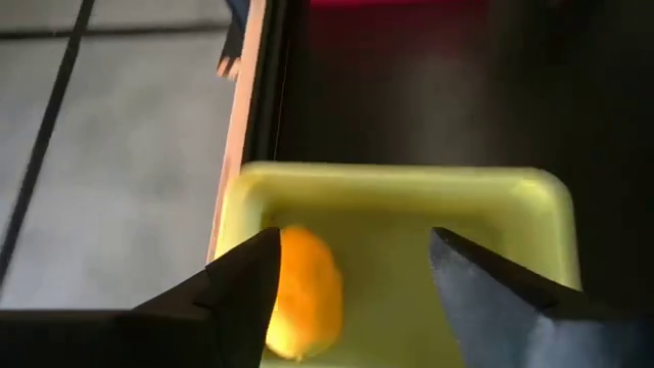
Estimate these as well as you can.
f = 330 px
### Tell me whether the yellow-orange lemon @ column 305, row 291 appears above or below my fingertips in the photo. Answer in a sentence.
In the photo, the yellow-orange lemon @ column 305, row 291 is below the fingertips.

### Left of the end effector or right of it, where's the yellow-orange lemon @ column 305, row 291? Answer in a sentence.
In this image, the yellow-orange lemon @ column 305, row 291 sits on the gripper's left.

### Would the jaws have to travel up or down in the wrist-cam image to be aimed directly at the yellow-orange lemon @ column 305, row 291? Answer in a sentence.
To be aimed dead at the yellow-orange lemon @ column 305, row 291, I should move in my camera view down.

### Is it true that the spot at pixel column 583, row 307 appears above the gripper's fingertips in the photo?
Nope.

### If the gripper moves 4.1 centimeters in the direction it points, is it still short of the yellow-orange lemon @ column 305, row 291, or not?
yep

